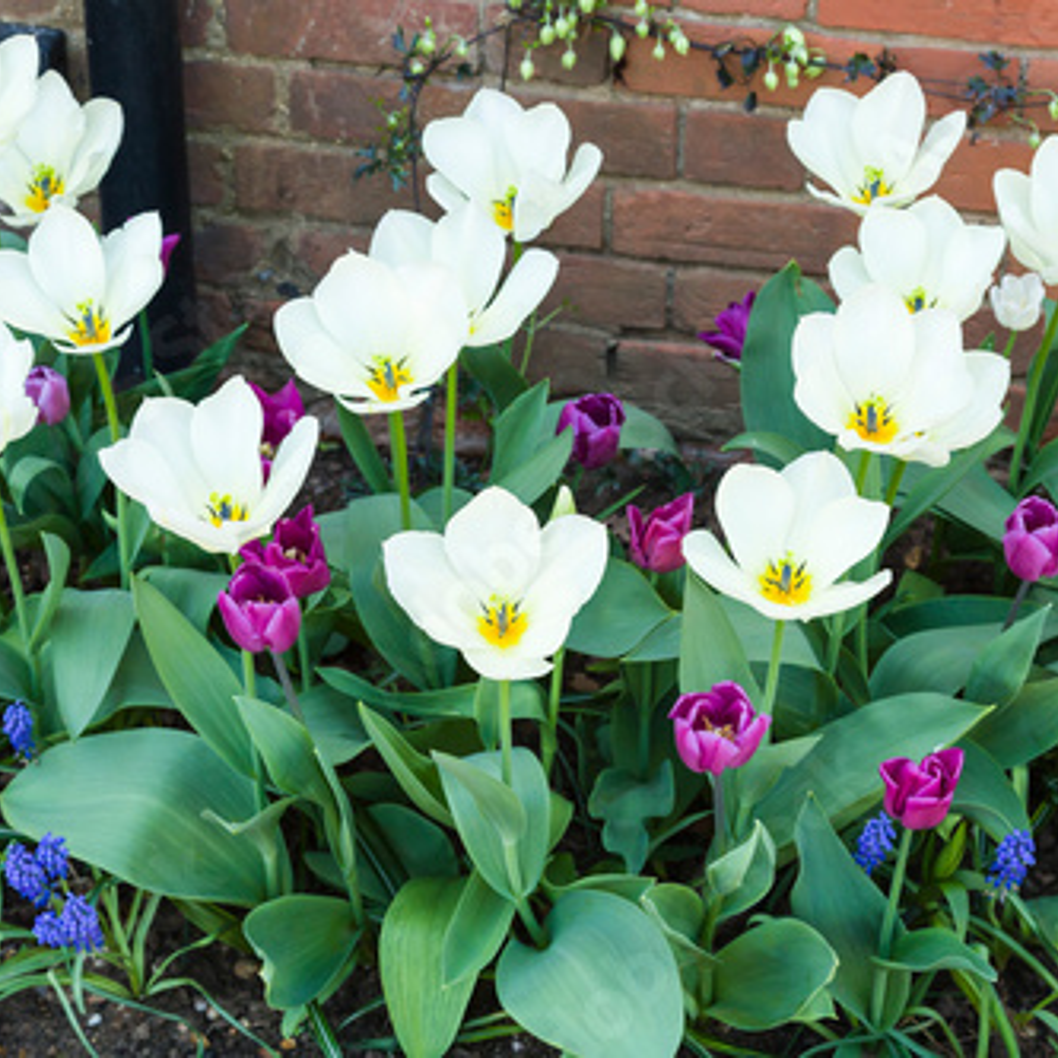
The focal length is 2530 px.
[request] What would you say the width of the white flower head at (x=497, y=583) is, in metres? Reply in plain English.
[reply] The span of the white flower head at (x=497, y=583) from edge to edge is 0.11 m.
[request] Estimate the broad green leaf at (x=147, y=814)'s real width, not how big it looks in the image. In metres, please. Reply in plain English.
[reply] A grasp on the broad green leaf at (x=147, y=814) requires a jaw opening of about 0.09 m.
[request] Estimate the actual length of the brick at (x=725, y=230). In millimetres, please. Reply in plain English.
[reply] The overall length of the brick at (x=725, y=230) works out to 192 mm.
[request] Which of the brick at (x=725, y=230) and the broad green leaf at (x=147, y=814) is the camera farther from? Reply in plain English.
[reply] Between the brick at (x=725, y=230) and the broad green leaf at (x=147, y=814), the greater distance from the camera belongs to the brick.
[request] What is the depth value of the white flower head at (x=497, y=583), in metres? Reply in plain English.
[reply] Relative to the camera, the white flower head at (x=497, y=583) sits at a depth of 1.36 m.
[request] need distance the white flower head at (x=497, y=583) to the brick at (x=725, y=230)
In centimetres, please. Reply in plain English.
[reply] The 3D distance between the white flower head at (x=497, y=583) and the brick at (x=725, y=230) comes to 74 cm.
